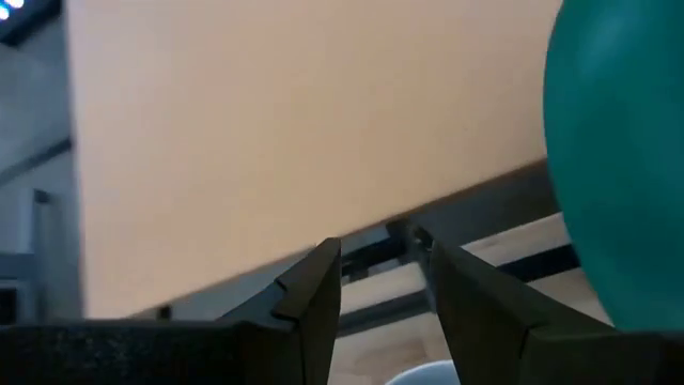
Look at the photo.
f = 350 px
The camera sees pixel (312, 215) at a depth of 39.3 centimetres.
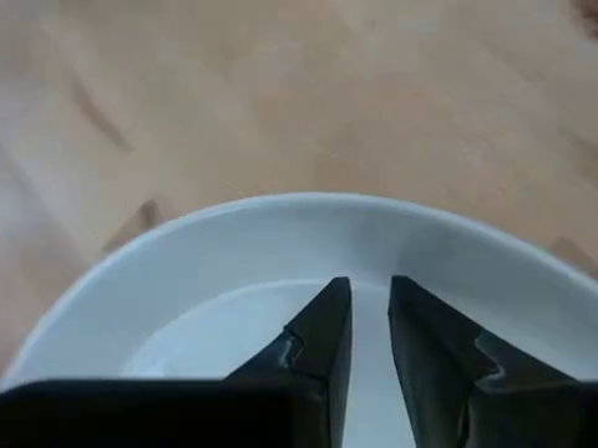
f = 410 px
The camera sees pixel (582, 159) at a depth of 11.3 centimetres.
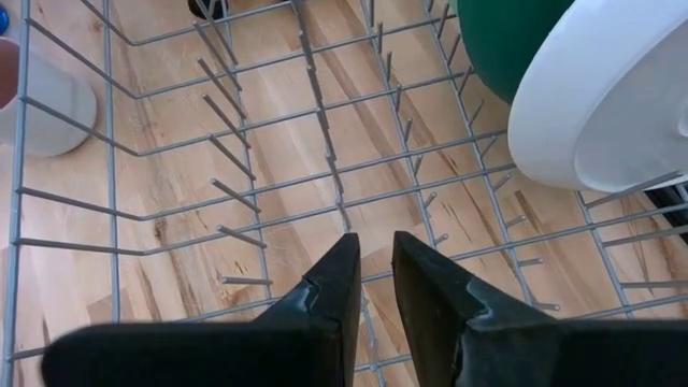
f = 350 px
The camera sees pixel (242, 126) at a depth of 38.2 centimetres.
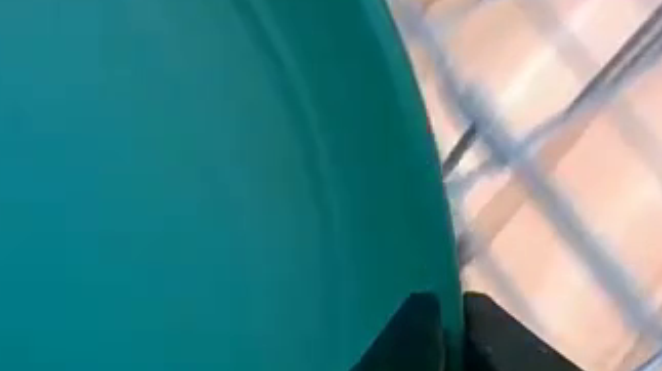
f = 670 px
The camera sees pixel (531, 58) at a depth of 39.5 centimetres.
